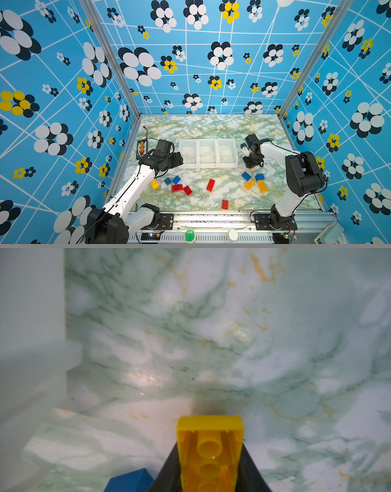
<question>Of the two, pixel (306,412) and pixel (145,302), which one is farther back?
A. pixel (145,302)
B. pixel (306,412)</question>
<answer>B</answer>
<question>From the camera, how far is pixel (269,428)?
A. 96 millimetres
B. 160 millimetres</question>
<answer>A</answer>
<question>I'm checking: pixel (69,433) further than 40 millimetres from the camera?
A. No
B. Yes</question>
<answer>B</answer>
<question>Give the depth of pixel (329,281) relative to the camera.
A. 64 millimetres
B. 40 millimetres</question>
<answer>A</answer>
